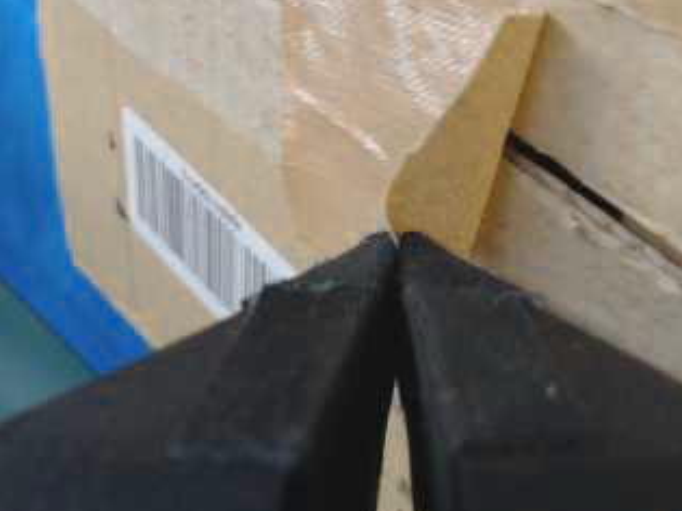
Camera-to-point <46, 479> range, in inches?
Roughly 2.9 inches
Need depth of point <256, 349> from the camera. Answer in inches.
Roughly 4.0 inches
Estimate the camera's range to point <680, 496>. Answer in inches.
Roughly 2.8 inches
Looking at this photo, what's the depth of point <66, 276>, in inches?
Roughly 21.7 inches
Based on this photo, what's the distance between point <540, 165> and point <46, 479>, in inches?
Roughly 3.8 inches
